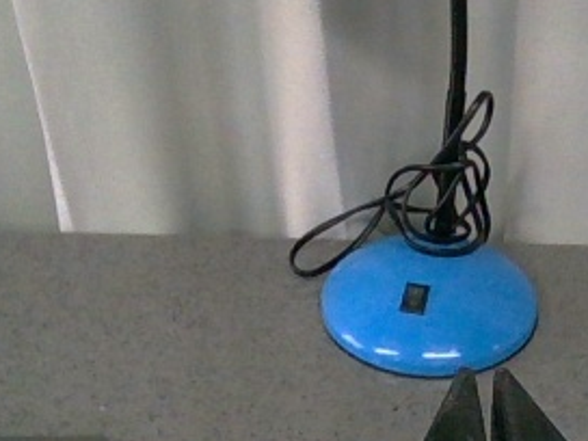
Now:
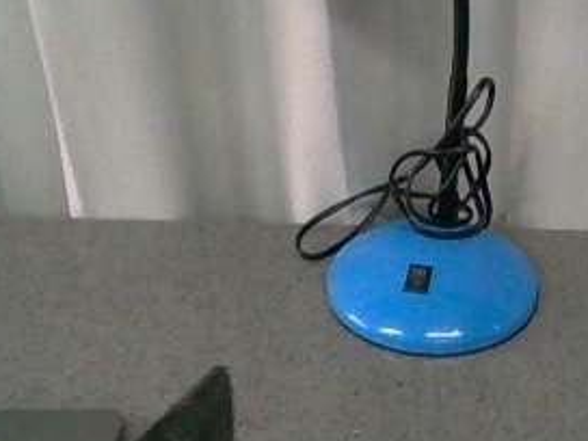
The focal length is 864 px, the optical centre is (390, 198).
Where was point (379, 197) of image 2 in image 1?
[375, 212]
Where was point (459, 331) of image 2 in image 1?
[457, 352]
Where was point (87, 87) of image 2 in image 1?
[76, 99]
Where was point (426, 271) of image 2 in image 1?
[424, 290]
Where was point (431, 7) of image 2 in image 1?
[428, 18]
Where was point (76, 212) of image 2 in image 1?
[66, 226]
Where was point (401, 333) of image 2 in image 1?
[397, 354]
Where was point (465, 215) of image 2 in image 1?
[463, 230]
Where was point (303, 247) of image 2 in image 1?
[297, 263]
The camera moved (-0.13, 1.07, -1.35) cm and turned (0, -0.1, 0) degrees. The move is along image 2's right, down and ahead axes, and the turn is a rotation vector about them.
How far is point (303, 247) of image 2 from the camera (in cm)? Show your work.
In image 1: (297, 263)
Lens distortion: small
With the camera's turn undone = (297, 263) rotated by (0, 0.1, 0) degrees = (299, 263)
Disparity in y = 263 − 247 = 16 px
Pixels from centre = 263 − 198 = 65 px
Depth = (focal length × move down − pixels from centre × move ahead) ÷ disparity = (864 × 1.07 − 65 × (-1.35)) ÷ 16 = (924.48 − (-87.75)) ÷ 16 = 1012.23 ÷ 16 = 63.3 cm
